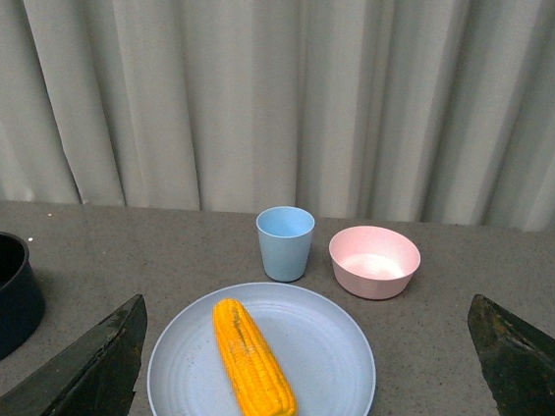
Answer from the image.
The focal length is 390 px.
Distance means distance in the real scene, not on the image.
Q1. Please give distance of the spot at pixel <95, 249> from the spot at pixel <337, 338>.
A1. 0.396 meters

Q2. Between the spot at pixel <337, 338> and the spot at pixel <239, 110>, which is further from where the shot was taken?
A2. the spot at pixel <239, 110>

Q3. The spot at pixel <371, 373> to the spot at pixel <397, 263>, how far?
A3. 0.208 meters

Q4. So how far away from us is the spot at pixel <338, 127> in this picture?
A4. 0.616 meters

